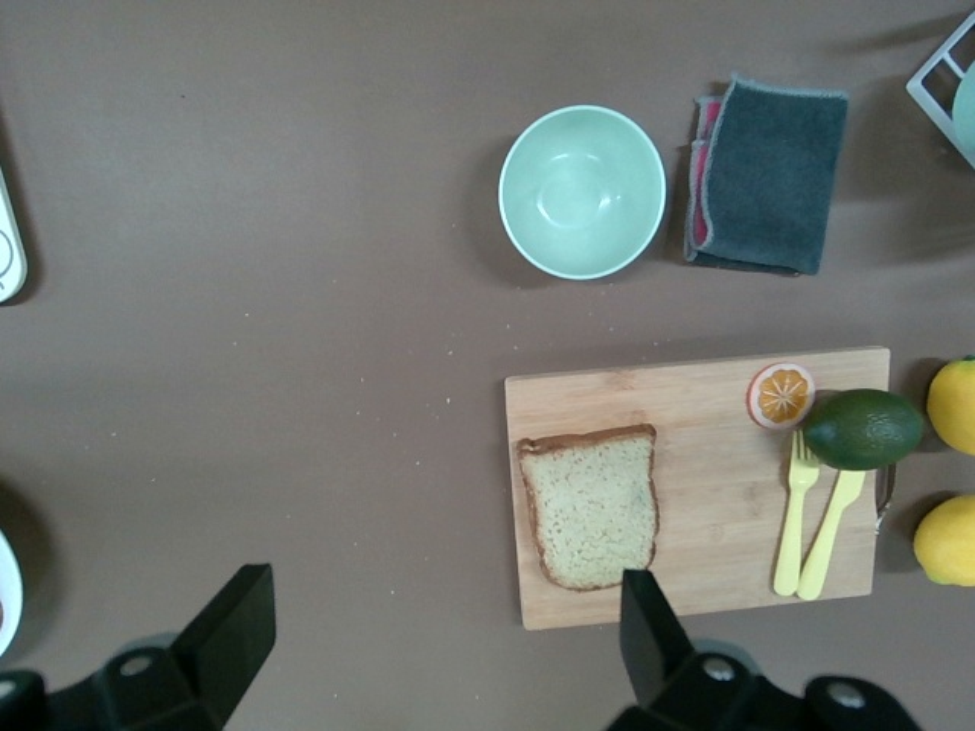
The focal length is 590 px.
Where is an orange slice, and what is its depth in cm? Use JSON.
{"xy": [783, 389], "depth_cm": 49.3}
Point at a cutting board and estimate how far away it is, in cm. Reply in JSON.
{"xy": [719, 468], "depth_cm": 51.1}
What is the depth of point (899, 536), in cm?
54.7
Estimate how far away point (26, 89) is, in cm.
43.6
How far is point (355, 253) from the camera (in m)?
0.47
